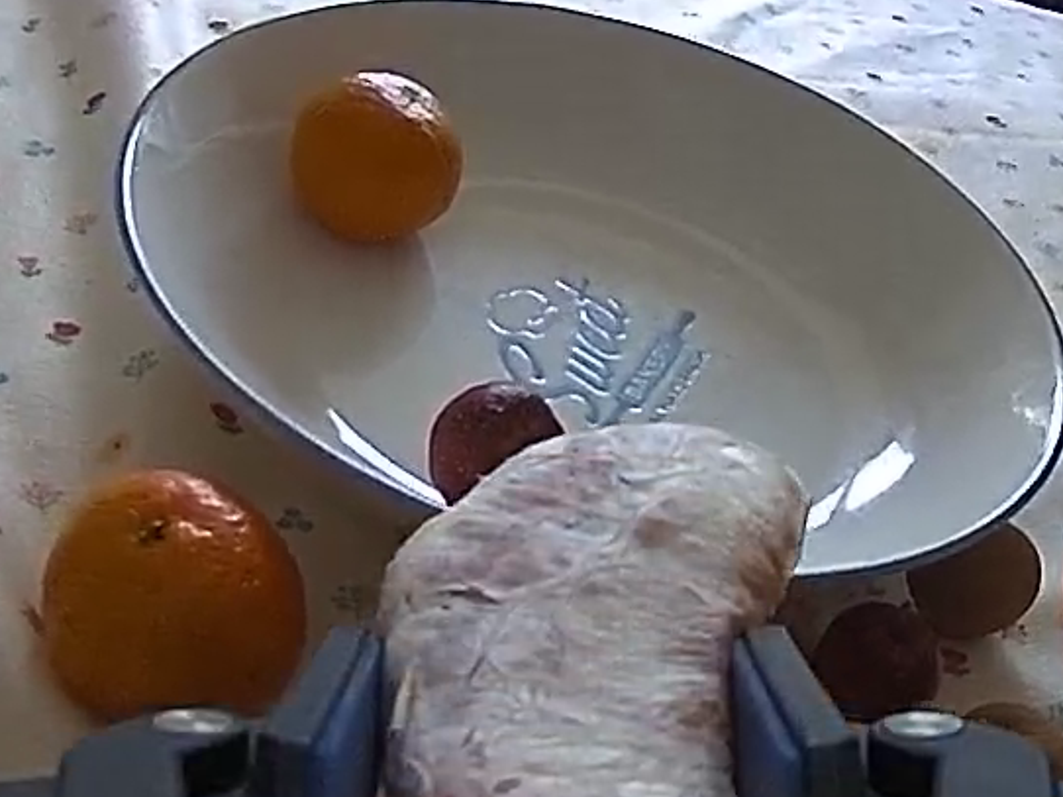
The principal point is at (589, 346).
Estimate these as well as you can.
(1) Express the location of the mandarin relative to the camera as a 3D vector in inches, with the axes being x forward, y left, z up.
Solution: 12.8, 1.6, 1.4
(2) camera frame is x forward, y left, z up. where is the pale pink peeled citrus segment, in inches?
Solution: 5.2, -0.1, -1.3
